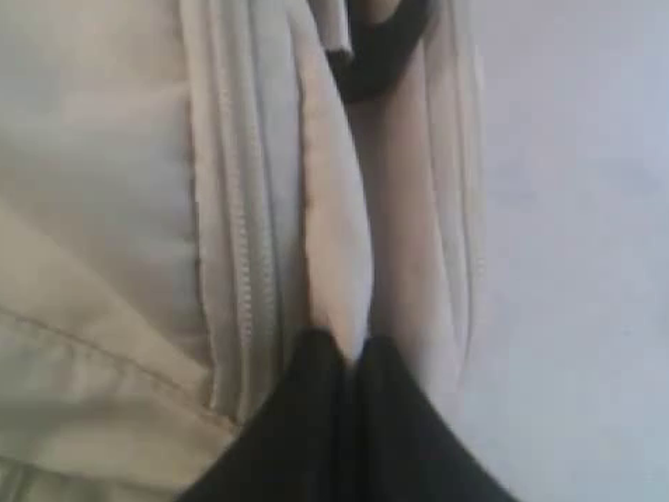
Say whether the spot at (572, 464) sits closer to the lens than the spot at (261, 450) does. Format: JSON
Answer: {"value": false}
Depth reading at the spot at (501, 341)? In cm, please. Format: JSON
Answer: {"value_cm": 30.6}
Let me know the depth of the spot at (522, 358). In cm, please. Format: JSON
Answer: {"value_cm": 31.0}
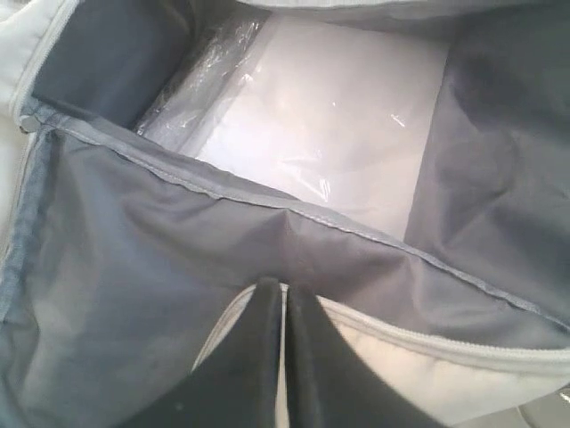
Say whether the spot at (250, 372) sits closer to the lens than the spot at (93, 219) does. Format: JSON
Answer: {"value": true}
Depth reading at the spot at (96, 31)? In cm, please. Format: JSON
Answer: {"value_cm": 31.5}
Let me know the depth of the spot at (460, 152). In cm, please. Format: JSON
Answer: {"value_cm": 27.0}
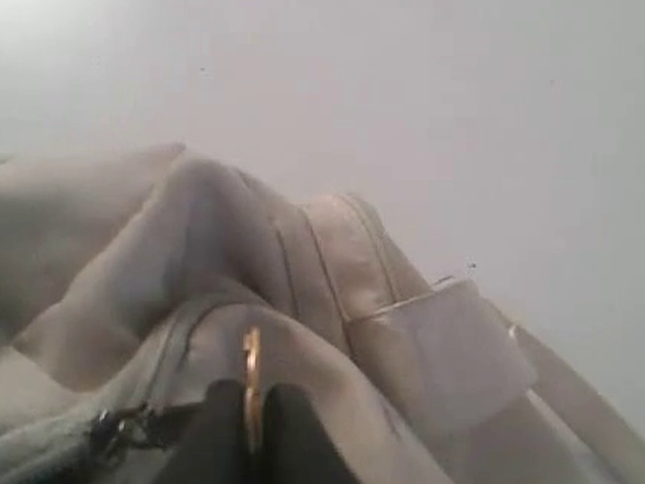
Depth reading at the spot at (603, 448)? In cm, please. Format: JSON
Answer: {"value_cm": 32.1}
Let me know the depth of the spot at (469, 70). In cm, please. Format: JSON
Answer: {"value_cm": 43.3}
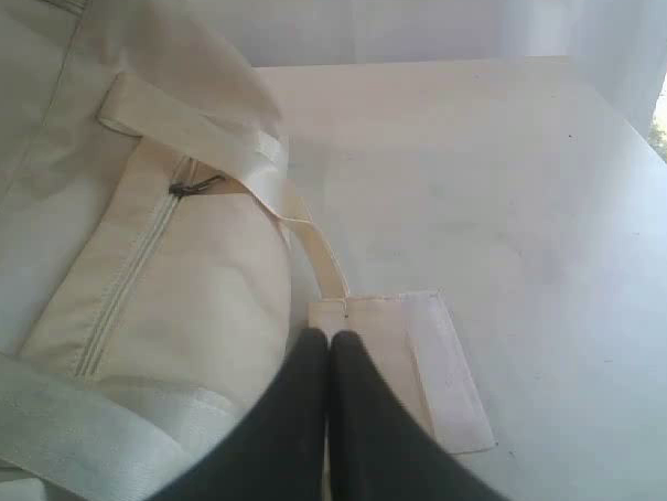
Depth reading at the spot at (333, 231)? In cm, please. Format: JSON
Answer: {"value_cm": 41.1}
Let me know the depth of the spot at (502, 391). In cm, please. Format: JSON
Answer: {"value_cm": 29.4}
